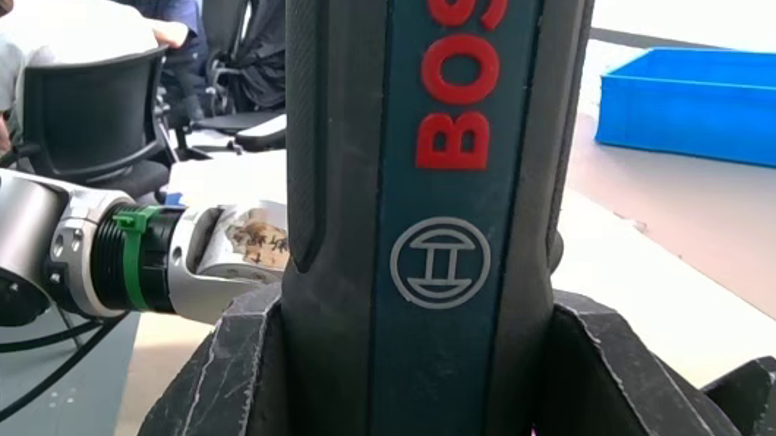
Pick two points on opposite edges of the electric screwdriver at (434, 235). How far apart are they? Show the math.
True size ≈ 3.3 cm
Edge pixels: (288, 233), (555, 238)
Apparent size = √((555 − 288)² + (238 − 233)²) = 267 px
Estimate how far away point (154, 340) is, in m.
0.370
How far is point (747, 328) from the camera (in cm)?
34.0
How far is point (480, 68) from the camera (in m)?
0.060
